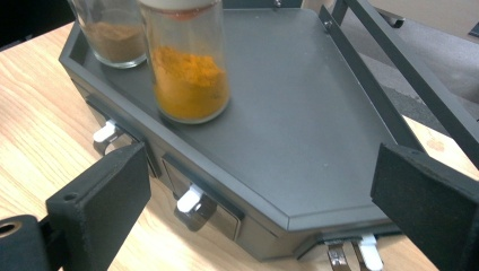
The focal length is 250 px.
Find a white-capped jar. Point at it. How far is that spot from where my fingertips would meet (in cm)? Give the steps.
Where the fingertips would meet: at (258, 150), depth ≈ 11.2 cm
White-capped jar: at (182, 22), depth ≈ 13.4 cm
Forward = object depth − fingertip depth = 13.4 − 11.2 = 2.2 cm
Right of the fingertips ≈ -4.0 cm
Down from the fingertips ≈ -6.9 cm
Straight-line distance = √(forward² + right² + down²) = √(2.2² + (-4.0)² + (-6.9)²) = 8.3 cm
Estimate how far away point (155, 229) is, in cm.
25.6
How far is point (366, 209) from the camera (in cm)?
14.8
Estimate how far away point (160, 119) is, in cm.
20.1
